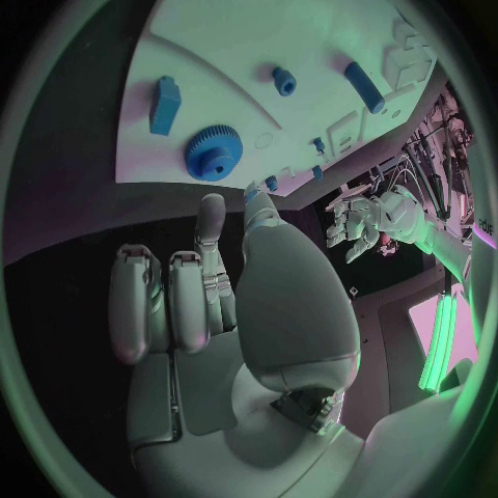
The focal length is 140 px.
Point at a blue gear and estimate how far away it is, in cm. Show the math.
Position in the image: (215, 150)
Endpoints: (213, 126), (213, 181)
Span in the image = 181 - 126 = 55 px
Physical span ≈ 4.8 cm
Distance = focal length × physical span / span in the image = 140 × 4.8 / 55 = 12.2 cm
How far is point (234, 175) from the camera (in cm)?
19.8
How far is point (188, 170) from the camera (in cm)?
12.7
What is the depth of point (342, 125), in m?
0.14
